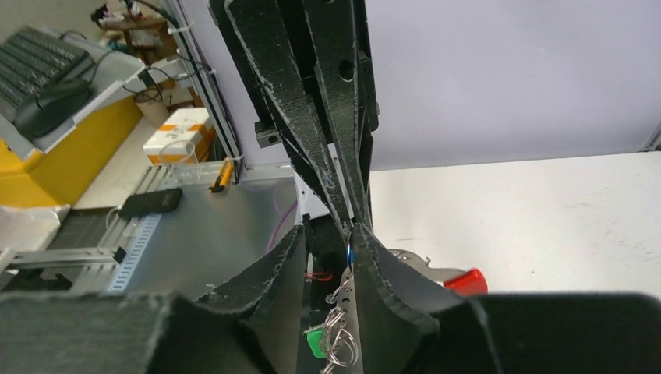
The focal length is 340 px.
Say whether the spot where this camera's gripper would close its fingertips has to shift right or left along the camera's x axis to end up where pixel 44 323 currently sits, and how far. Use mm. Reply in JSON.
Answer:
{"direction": "left", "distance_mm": 26}

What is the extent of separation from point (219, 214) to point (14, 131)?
39.8cm

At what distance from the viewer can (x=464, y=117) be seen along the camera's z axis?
0.768 m

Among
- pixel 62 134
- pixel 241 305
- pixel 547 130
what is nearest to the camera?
pixel 241 305

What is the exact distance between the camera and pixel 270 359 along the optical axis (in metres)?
0.062

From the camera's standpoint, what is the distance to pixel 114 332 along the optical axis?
0.031 meters

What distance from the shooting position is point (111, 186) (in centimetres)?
219.8

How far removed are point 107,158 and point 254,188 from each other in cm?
212.4

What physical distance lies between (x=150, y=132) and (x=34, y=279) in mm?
2160

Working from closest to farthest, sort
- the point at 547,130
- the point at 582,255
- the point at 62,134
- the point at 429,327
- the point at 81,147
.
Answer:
the point at 429,327 < the point at 62,134 < the point at 582,255 < the point at 547,130 < the point at 81,147

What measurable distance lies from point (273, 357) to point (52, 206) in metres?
2.599

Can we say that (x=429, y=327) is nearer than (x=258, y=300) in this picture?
Yes

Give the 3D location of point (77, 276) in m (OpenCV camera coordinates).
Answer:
(-0.540, 0.186, 0.708)

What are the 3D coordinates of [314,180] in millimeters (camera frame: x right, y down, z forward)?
(-9, -5, 178)

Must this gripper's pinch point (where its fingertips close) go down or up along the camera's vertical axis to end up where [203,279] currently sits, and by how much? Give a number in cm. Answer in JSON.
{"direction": "down", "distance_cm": 16.0}

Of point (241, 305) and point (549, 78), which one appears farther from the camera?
point (549, 78)

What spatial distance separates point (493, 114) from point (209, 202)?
69.7 cm

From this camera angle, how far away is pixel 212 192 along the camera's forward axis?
83.8 cm

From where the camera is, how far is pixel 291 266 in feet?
0.324

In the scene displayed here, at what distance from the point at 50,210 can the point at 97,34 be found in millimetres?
1595

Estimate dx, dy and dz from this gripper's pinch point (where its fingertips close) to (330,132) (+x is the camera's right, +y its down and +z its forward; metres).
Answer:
(0.001, -0.045, 0.014)

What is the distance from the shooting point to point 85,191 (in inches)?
86.60

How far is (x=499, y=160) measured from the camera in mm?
845

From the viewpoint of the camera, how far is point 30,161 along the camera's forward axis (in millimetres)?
1852

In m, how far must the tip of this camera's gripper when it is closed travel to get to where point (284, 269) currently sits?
0.058

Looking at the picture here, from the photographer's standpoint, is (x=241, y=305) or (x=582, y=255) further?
(x=582, y=255)

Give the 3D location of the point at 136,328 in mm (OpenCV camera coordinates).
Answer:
(-18, 13, 31)
